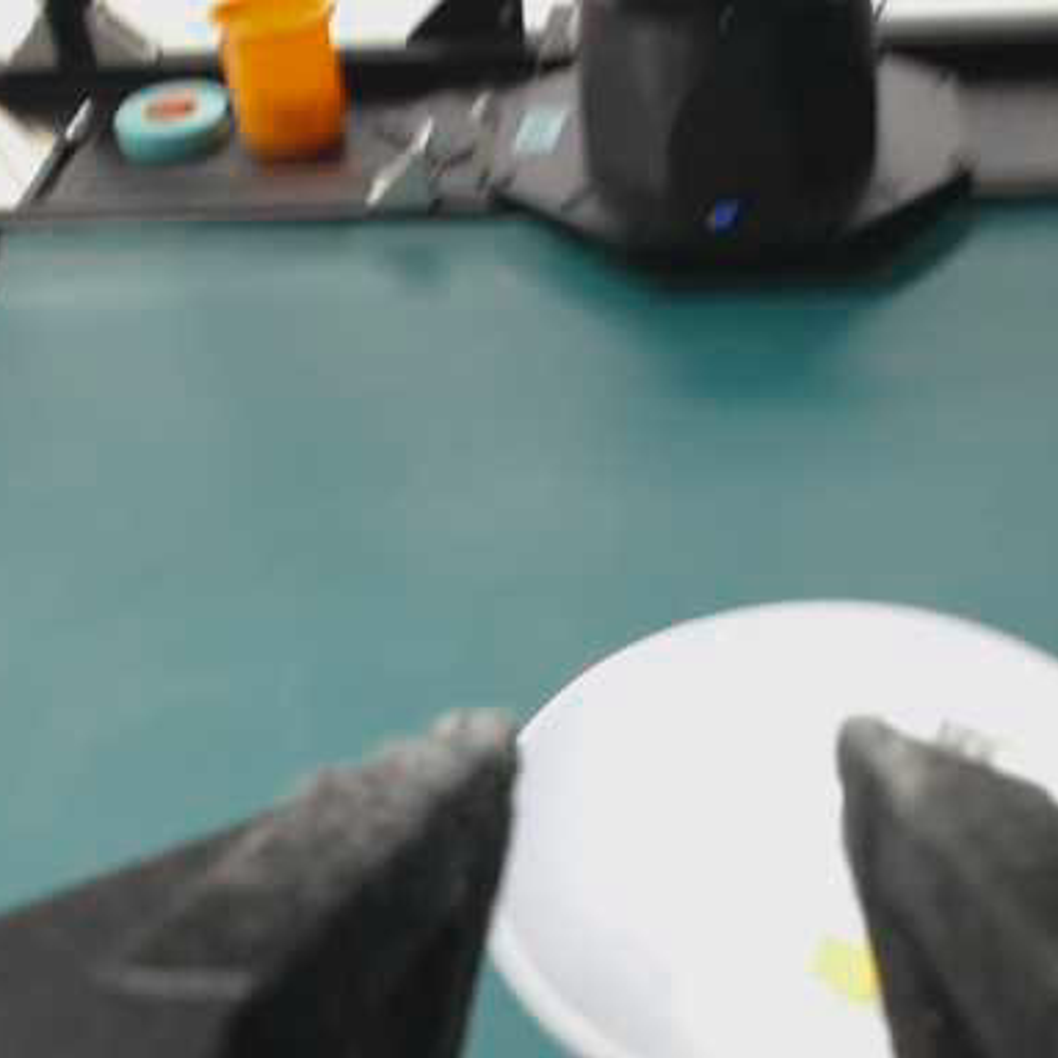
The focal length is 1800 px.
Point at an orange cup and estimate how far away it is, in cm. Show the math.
Position in the image: (280, 73)
Edges: (227, 87), (342, 69)
Span in the image = √((342 - 227)² + (87 - 69)²) = 116 px
Actual span ≈ 5.1 cm
Depth = focal length × actual span / span in the image = 1800 × 5.1 / 116 = 79.1 cm
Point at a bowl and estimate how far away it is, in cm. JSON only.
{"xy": [744, 830], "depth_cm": 44.1}
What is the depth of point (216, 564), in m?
0.56
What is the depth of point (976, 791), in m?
0.13
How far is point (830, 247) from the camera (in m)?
0.69
